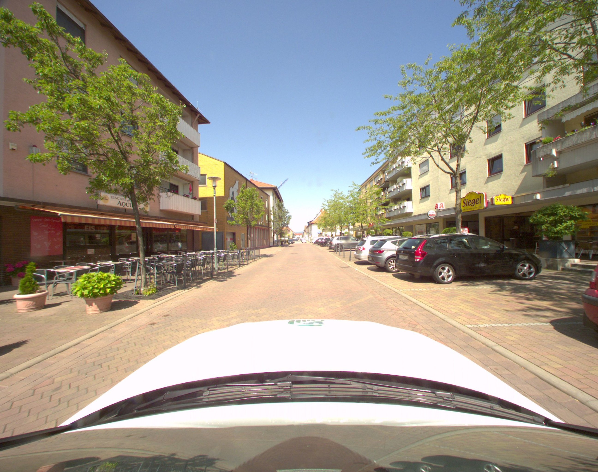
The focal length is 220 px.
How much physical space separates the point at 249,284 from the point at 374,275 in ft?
15.4

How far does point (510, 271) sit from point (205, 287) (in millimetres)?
9708

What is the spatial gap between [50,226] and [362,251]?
1364cm

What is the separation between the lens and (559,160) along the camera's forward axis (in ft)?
32.6

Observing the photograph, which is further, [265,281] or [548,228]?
[548,228]

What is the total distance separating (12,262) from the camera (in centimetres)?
783

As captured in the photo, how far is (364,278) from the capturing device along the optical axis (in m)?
8.57

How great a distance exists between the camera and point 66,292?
670cm

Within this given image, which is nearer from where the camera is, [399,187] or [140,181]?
[140,181]

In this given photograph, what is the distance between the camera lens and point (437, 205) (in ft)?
61.9

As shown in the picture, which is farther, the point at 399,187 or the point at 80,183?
the point at 399,187

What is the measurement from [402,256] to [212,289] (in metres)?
6.35

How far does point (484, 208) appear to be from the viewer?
13.3 m

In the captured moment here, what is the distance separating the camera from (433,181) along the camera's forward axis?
22.5 meters

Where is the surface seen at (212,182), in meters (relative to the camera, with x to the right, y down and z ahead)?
(-4.42, -2.50, 10.93)

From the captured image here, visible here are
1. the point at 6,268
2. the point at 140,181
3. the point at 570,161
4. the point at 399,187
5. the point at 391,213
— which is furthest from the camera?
the point at 391,213

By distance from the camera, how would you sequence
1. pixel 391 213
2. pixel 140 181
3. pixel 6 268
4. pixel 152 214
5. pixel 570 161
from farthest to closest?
1. pixel 391 213
2. pixel 152 214
3. pixel 570 161
4. pixel 6 268
5. pixel 140 181

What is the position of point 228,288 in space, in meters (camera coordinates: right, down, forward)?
(-2.41, 1.70, 7.18)

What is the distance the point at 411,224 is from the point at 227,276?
24.3 m

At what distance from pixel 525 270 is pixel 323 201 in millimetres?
36843

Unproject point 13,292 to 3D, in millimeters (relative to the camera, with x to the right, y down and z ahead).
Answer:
(-8619, 1697, 6645)

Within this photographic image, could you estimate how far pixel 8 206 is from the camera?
7.78 metres

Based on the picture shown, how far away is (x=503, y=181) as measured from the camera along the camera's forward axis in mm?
14571
